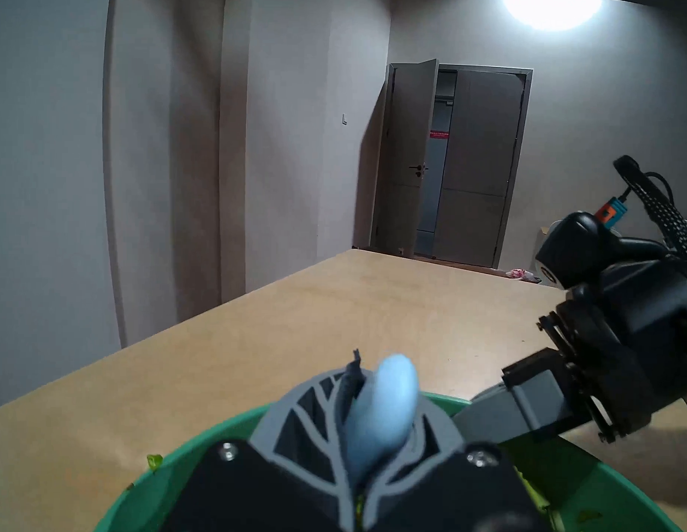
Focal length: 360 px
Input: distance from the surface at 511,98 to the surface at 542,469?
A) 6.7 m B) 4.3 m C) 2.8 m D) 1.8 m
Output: B
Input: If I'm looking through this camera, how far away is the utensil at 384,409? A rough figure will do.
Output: 0.1 m
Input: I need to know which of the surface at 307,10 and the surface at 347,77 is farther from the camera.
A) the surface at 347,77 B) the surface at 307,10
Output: A
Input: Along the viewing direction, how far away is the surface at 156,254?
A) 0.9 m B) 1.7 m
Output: B
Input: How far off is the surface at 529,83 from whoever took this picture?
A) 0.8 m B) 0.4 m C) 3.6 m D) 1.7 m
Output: C
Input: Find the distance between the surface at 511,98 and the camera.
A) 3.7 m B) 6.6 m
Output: A
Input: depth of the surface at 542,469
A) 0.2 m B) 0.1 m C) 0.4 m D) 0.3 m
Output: A
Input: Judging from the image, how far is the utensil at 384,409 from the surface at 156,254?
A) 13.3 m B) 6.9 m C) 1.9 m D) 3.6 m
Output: C
